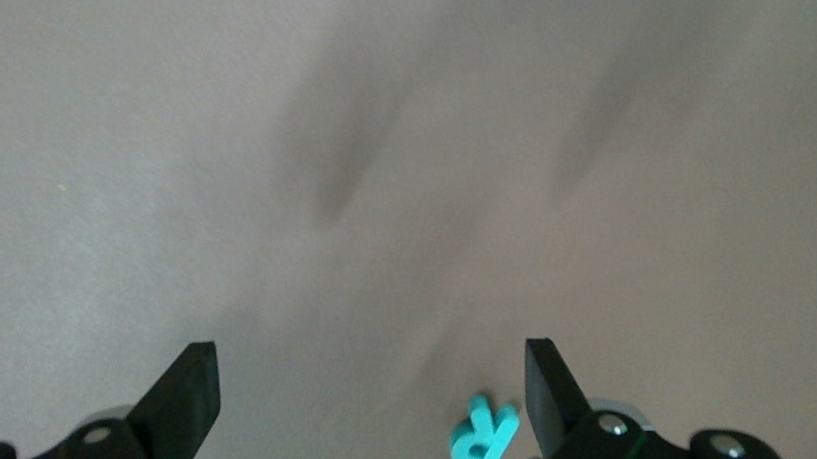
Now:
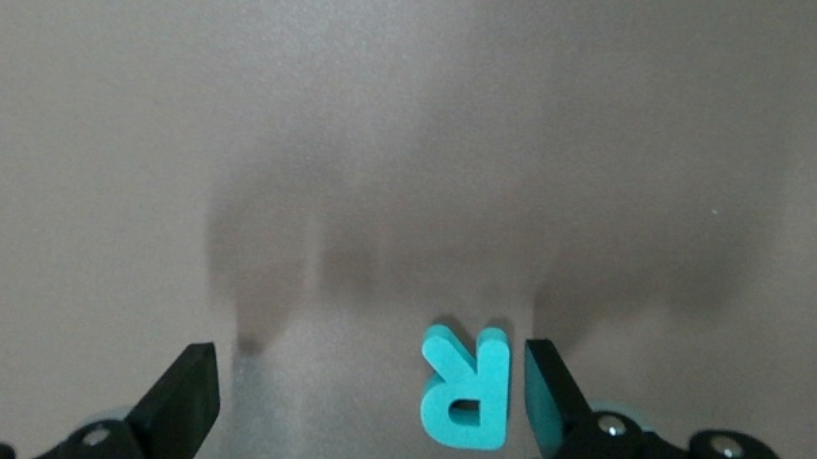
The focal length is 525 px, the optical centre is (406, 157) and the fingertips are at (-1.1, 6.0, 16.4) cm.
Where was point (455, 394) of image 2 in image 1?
[477, 441]
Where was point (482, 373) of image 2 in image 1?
[498, 434]
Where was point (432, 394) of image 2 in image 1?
[463, 438]
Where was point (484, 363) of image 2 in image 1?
[501, 430]
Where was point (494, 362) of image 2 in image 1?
[508, 430]
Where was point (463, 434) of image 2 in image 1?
out of view
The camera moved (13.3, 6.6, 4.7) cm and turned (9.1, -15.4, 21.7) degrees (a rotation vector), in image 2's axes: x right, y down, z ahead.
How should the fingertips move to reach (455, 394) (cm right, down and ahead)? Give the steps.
Match in image 1: (477, 441)
Lens distortion: small
Corrected for the turn = (477, 441) rotated by (-9.1, 15.4, -21.7) degrees = (790, 511)
Parallax in x = 790 - 455 = 335 px
Pixels from centre = 790 - 406 = 384 px
Depth = (focal length · move right - pixels from centre · move ahead) / parallax = (525 · 13.3 - 384 · 4.7) / 335 = (6982.5 - 1804.8) / 335 = 5177.7 / 335 = 15.5 cm
Right of the camera = (x - centre x) · depth / focal length = (455 - 406) · 15.5 / 525 = 1.4 cm
Down from the camera = (y - centre y) · depth / focal length = (394 - 157) · 15.5 / 525 = 7.0 cm
Offset = (right, down, depth) - fingertips = (1.4, 7.0, 15.5) - (-1.1, 6.0, 16.4) = (2.5, 1.0, -0.9) cm
Would closing now pinch that exact spot? maybe
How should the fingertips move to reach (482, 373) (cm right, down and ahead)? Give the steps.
Match in image 1: (498, 434)
Lens distortion: small
Corrected for the turn = (498, 434) rotated by (-9.1, 15.4, -21.7) degrees = (814, 495)
Parallax in x = 814 - 482 = 332 px
Pixels from centre = 814 - 406 = 408 px
Depth = (focal length · move right - pixels from centre · move ahead) / parallax = (525 · 13.3 - 408 · 4.7) / 332 = (6982.5 - 1917.6) / 332 = 5064.9 / 332 = 15.3 cm
Right of the camera = (x - centre x) · depth / focal length = (482 - 406) · 15.3 / 525 = 2.2 cm
Down from the camera = (y - centre y) · depth / focal length = (373 - 157) · 15.3 / 525 = 6.3 cm
Offset = (right, down, depth) - fingertips = (2.2, 6.3, 15.3) - (-1.1, 6.0, 16.4) = (3.3, 0.3, -1.1) cm
Would closing now pinch that exact spot? maybe
